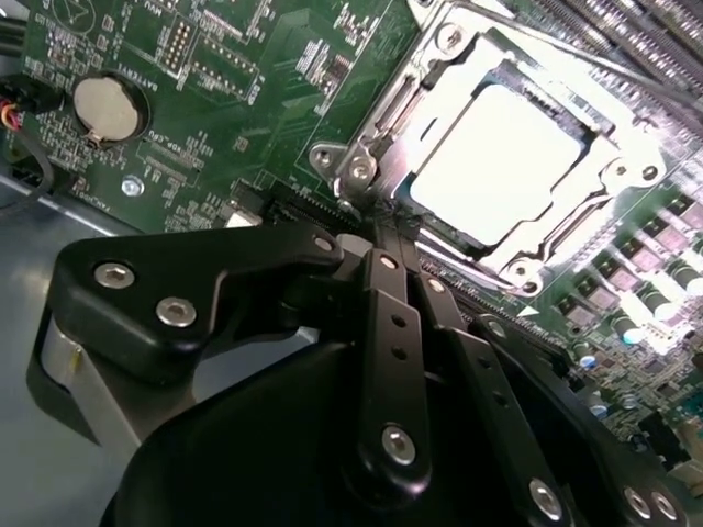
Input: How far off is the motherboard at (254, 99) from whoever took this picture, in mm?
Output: Looks like 138 mm.
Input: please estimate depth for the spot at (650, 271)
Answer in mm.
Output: I'd estimate 162 mm.
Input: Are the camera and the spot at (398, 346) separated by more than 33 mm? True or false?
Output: True.
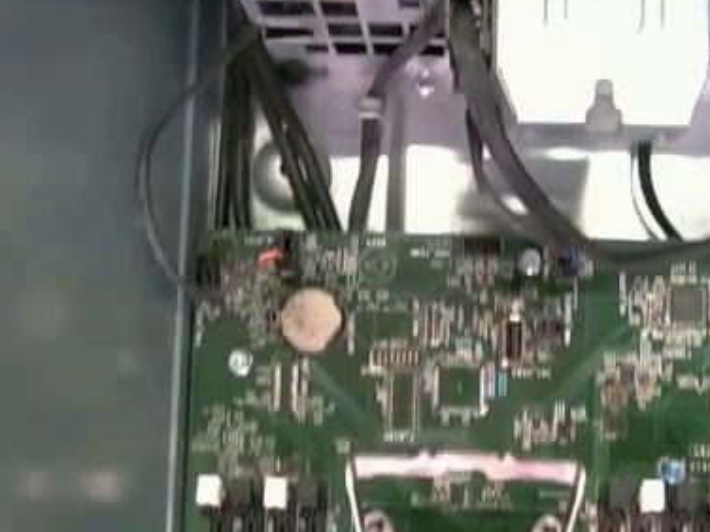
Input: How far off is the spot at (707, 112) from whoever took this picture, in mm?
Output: Looks like 258 mm.
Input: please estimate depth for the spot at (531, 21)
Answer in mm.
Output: I'd estimate 171 mm.
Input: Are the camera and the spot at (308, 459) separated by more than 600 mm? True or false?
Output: False.
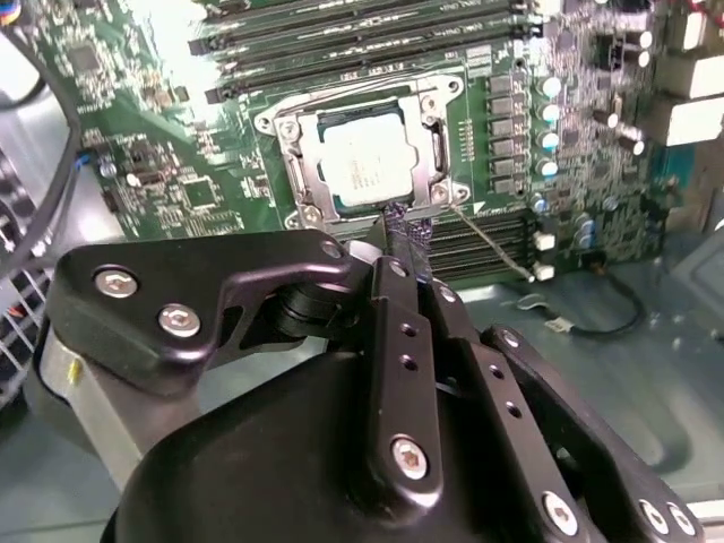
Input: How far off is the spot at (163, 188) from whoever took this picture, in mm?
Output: Looks like 240 mm.
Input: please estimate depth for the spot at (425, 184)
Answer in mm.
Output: I'd estimate 232 mm.
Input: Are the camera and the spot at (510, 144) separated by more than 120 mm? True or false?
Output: True.
